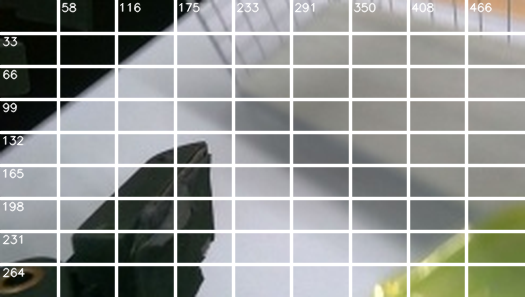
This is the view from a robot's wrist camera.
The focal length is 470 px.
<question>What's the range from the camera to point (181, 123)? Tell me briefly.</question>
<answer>Maybe 47.7 cm.</answer>
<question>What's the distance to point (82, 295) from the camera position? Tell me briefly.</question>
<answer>Around 6.7 cm.</answer>
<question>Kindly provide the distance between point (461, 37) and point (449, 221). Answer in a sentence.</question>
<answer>It's about 17.8 cm.</answer>
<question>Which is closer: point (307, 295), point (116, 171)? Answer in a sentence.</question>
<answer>The closer one is point (307, 295).</answer>
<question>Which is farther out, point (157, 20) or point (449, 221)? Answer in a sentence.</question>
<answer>Point (157, 20) is further away.</answer>
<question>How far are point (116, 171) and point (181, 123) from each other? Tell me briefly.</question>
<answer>Approximately 7.5 cm.</answer>
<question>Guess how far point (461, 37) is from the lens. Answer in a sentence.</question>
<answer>The camera is 38.7 cm from point (461, 37).</answer>
